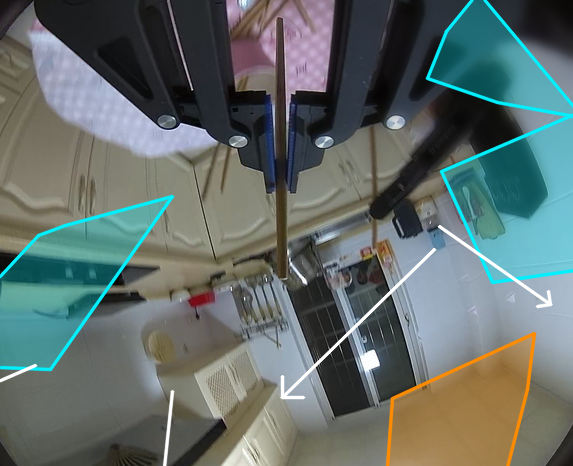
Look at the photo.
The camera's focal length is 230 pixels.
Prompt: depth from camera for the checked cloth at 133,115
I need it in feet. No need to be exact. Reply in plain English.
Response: Its depth is about 1 foot.

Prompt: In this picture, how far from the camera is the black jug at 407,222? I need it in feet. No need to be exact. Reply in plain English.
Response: About 4 feet.

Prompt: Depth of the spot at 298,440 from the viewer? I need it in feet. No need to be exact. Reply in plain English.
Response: Close to 4 feet.

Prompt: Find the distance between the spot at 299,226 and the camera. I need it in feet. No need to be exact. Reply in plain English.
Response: 4 feet, roughly.

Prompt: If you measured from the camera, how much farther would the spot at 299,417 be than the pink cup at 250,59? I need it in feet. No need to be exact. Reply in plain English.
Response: Around 4 feet deeper.

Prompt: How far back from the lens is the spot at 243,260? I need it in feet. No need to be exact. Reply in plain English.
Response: Depth: 4 feet.

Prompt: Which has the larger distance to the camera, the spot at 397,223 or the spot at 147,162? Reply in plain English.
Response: Looks like the spot at 397,223.

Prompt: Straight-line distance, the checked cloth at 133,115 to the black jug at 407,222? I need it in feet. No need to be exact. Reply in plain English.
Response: Straight line: 5 feet.

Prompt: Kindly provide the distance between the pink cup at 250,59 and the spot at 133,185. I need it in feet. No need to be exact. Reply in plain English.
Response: roughly 3 feet

